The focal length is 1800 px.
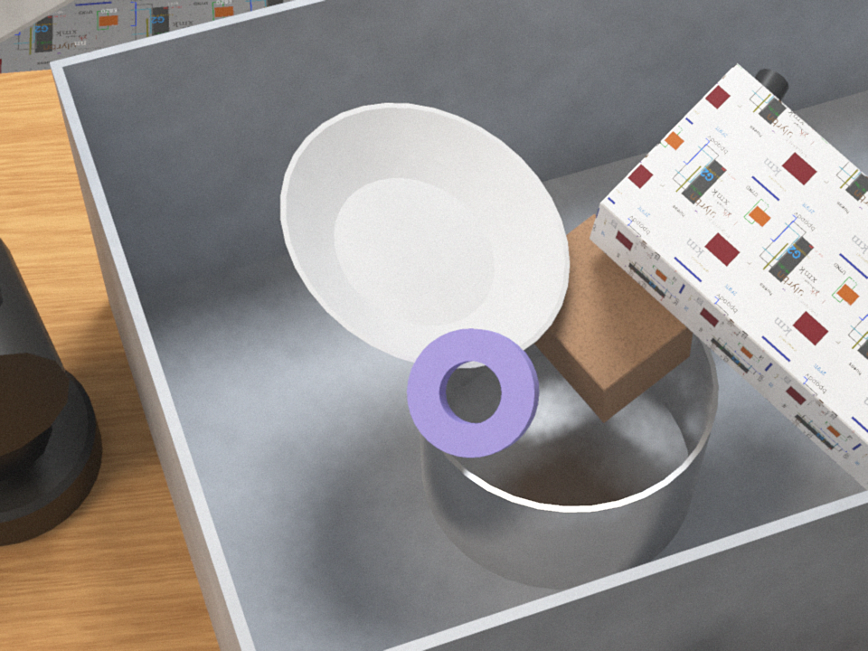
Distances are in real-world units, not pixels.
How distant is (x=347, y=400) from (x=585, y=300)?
195 mm

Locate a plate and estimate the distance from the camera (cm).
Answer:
(422, 230), 99.6 cm

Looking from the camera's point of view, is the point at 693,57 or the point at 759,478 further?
the point at 693,57

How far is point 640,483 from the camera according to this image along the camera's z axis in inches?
42.44

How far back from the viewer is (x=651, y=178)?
92.8 cm

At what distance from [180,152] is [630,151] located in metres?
0.325

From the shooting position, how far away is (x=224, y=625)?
87.5 centimetres

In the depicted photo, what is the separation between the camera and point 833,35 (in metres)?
1.205

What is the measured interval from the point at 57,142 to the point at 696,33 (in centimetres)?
44.3

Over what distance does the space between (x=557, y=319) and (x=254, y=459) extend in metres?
0.221

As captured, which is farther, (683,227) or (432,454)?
(432,454)

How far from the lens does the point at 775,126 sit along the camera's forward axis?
935mm

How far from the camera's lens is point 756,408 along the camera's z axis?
1114mm

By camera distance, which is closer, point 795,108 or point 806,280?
point 806,280

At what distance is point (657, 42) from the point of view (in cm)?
114.6

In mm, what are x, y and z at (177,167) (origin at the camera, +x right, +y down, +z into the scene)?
(-154, -95, 1081)

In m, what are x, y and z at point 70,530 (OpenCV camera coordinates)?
(-0.216, 0.121, 1.067)

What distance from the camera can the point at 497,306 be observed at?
3.232 feet
